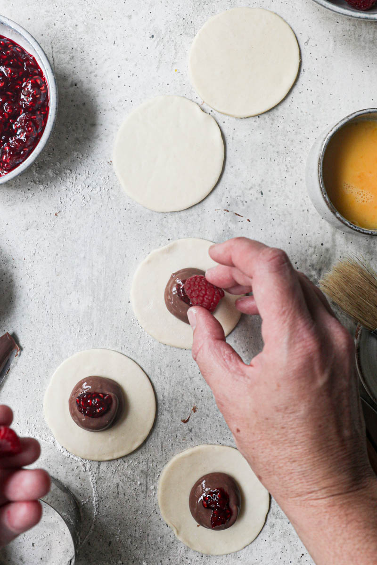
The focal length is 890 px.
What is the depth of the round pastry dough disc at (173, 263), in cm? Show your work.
Opposite edges: (149, 254), (190, 349)
Actual size: about 7.1 cm
Size in pixels = sqrt((190 - 149)^2 + (349 - 254)^2) = 103 px
Distance from the camera = focal length * actual size / size in pixels = 890 * 7.1 / 103 = 61.3 cm
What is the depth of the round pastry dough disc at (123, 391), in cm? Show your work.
Opposite edges: (43, 405), (156, 405)
Actual size: about 7.7 cm
Size in pixels = 156 - 43 = 113 px
Distance from the camera = focal length * actual size / size in pixels = 890 * 7.7 / 113 = 60.6 cm
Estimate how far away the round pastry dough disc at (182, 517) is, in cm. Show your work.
Opposite edges: (157, 499), (270, 499)
Actual size: about 7.7 cm
Size in pixels = 270 - 157 = 113 px
Distance from the camera = focal length * actual size / size in pixels = 890 * 7.7 / 113 = 60.6 cm
